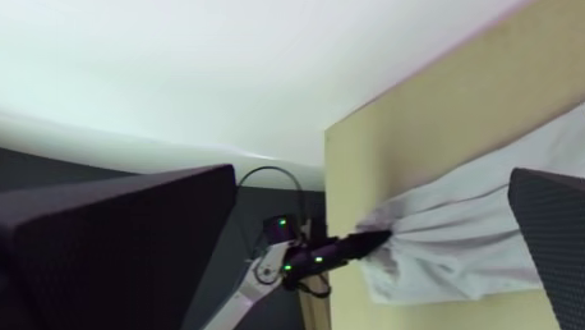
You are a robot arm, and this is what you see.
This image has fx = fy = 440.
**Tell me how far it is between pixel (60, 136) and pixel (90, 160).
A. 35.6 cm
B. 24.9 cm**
A. 35.6 cm

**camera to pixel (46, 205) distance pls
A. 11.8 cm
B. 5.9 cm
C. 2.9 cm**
B. 5.9 cm

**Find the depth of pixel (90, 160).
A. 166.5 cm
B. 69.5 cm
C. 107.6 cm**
A. 166.5 cm

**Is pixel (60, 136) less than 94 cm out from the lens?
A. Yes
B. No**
B. No

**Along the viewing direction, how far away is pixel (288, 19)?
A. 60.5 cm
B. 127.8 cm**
A. 60.5 cm

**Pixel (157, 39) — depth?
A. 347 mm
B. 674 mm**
B. 674 mm

